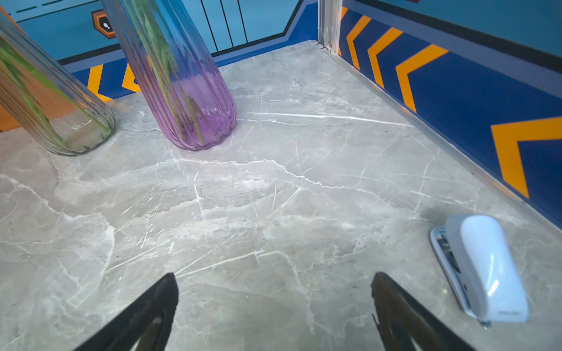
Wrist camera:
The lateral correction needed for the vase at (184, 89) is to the left.
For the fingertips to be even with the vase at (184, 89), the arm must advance 7.4 in.
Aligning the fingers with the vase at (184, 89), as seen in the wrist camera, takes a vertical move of 2.5 in up.
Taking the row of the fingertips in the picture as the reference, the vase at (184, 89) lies above it.
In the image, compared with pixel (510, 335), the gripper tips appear higher.
